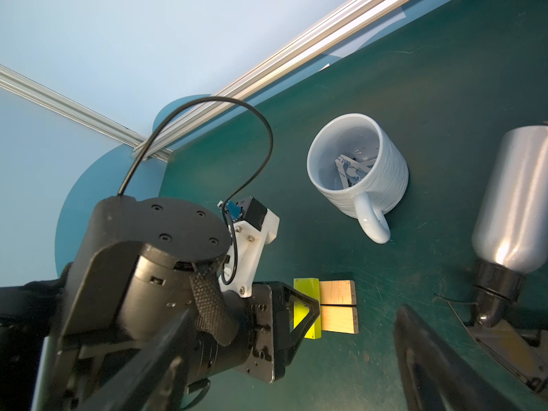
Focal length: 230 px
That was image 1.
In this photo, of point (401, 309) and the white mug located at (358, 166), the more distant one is the white mug located at (358, 166).
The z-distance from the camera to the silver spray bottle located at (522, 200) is 0.172 metres.
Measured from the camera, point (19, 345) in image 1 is 0.110 metres away.
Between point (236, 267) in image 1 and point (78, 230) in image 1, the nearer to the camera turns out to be point (236, 267) in image 1.
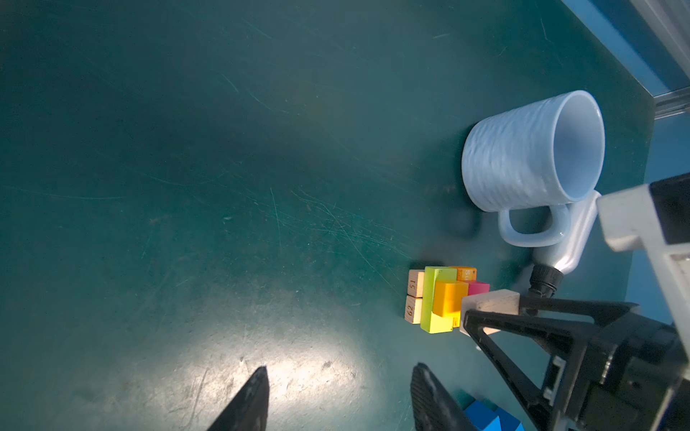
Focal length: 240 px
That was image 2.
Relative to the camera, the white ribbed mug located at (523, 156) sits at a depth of 0.215 metres.
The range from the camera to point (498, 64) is 0.286 metres.
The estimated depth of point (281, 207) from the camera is 0.197 metres.
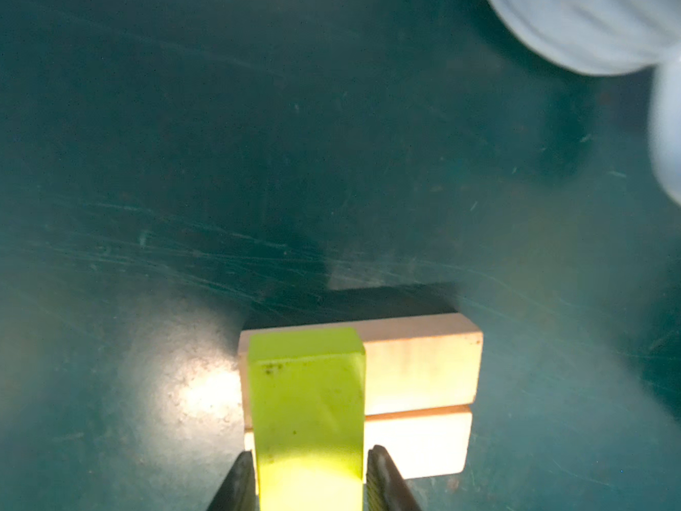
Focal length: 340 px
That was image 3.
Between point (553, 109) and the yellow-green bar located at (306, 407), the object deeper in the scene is point (553, 109).
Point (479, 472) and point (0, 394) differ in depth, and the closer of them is point (0, 394).
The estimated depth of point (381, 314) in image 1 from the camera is 0.257 metres.
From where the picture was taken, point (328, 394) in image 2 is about 0.227 metres away.
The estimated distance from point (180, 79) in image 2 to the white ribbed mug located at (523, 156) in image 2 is 0.279 metres.
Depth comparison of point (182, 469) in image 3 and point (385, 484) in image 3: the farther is point (182, 469) in image 3.
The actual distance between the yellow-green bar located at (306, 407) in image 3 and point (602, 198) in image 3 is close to 0.114 metres.
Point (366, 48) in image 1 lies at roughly 0.371 metres from the camera.
